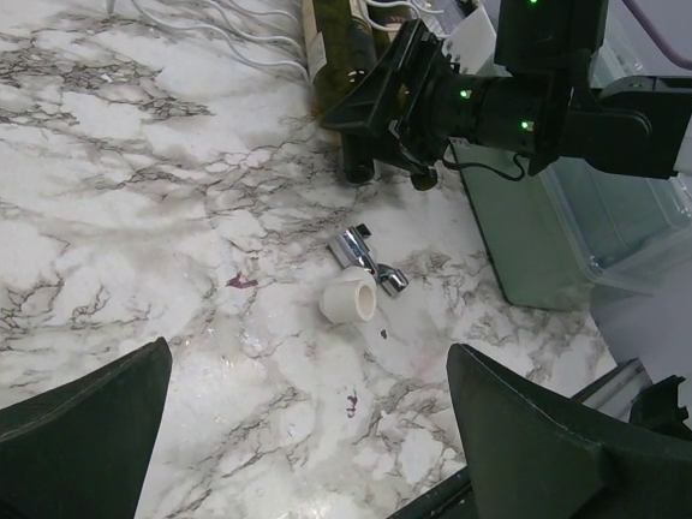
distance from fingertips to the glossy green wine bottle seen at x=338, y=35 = 0.441 m
